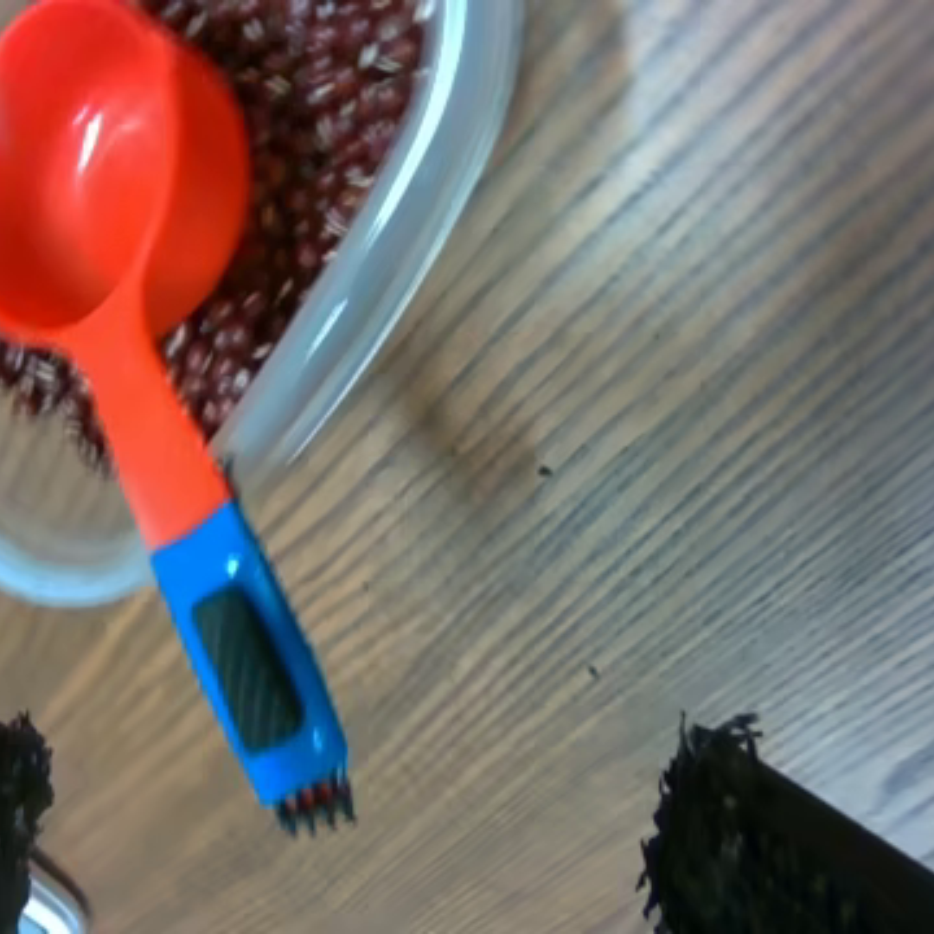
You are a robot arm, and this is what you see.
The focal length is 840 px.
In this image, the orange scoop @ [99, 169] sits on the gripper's left.
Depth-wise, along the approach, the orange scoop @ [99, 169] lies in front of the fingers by 11 centimetres.
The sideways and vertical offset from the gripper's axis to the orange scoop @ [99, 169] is 5 centimetres to the left and 5 centimetres up.
